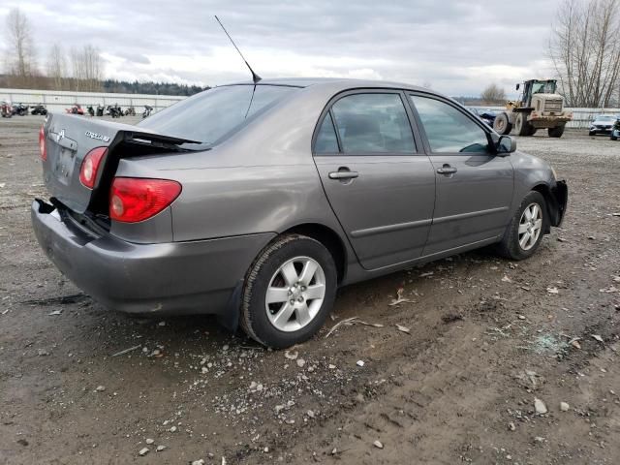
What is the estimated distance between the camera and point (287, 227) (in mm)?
2828

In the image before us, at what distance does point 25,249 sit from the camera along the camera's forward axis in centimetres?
487

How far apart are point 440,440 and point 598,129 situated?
31460mm

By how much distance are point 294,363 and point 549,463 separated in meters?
1.38

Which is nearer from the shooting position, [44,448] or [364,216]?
[44,448]

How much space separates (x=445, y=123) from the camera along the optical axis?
3.94 meters

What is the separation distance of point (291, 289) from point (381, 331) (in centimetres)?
77

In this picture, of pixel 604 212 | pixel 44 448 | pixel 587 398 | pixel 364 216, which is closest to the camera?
pixel 44 448

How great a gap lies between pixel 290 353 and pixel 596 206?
20.5ft

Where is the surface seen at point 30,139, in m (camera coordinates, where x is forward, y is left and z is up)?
(18.27, 10.27, 3.44)

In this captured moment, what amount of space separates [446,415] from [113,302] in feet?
5.80

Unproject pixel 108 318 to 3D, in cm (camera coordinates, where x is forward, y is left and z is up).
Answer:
(346, 141, -60)

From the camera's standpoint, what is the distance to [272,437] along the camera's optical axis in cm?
232

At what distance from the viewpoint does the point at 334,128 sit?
316 cm

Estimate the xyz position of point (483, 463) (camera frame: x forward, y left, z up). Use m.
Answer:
(2.17, -0.76, -1.01)

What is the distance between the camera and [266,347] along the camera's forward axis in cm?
302

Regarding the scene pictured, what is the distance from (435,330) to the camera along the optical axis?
3.38 metres

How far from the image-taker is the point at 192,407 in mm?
2529

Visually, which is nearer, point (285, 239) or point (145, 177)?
point (145, 177)

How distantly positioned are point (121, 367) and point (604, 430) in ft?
8.42

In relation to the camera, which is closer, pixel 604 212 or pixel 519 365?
pixel 519 365

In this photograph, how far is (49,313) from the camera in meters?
3.53

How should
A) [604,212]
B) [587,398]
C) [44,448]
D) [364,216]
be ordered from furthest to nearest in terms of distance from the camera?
[604,212], [364,216], [587,398], [44,448]
